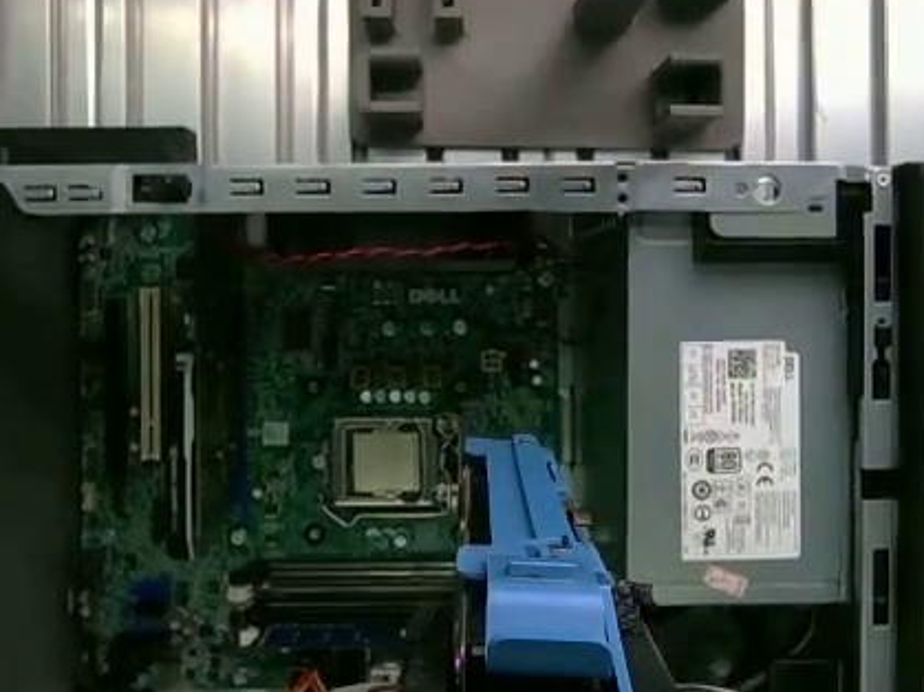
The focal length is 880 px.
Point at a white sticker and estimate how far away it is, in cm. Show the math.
Position in the image: (742, 430)
Edge pixels: (740, 342), (740, 560)
Apparent span = 560 - 342 = 218 px
Real span ≈ 7.7 cm
Depth = focal length * real span / apparent span = 880 * 7.7 / 218 = 31.1 cm
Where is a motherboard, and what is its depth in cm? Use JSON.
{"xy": [364, 422], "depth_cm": 44.0}
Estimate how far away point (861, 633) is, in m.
0.299
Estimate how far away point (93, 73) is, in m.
0.453
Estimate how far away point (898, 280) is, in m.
0.299
